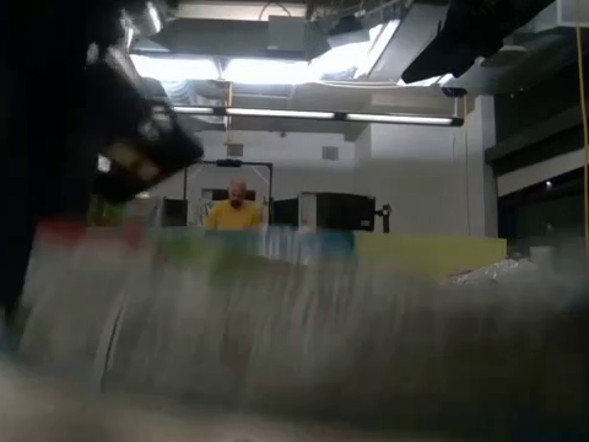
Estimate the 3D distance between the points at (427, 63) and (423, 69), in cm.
0.7
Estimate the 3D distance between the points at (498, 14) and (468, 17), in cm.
3.5
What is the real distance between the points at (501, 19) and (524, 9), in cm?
7.1
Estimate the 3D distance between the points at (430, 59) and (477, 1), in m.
0.06
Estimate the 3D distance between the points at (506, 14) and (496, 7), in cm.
3.1
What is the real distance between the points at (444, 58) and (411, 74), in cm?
3.4
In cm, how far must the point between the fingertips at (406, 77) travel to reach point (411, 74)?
0.9
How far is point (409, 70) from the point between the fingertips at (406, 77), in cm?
1.0
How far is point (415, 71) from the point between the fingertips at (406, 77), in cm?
1.2
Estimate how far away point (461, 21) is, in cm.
39.5
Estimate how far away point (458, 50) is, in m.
0.41
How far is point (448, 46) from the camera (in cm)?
41.1
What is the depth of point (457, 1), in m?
0.39
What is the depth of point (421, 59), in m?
0.42
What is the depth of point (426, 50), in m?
0.42
